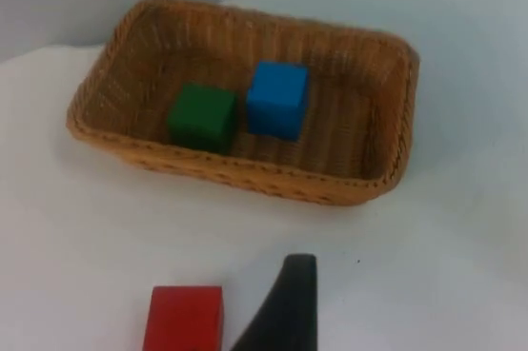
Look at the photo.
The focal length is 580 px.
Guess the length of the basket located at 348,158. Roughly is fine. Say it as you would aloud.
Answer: Two hundred ninety-four millimetres.
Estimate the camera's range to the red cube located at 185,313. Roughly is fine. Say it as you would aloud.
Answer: Four hundred fourteen millimetres.
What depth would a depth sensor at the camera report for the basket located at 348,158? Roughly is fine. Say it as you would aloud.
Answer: Five hundred fifty-seven millimetres.
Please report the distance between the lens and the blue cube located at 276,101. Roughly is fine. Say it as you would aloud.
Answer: Five hundred twenty-six millimetres.
